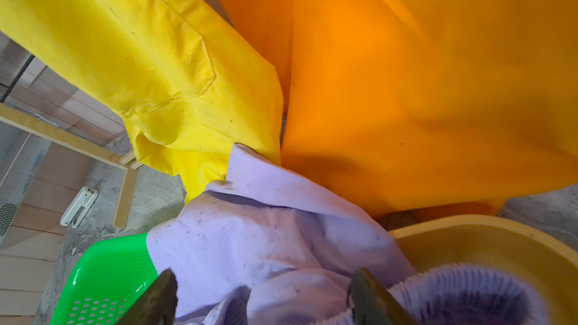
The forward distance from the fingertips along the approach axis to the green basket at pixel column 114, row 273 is 0.186 m.
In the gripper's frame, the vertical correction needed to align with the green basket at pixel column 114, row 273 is 0.243 m down.
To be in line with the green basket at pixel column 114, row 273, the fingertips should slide 0.230 m left.
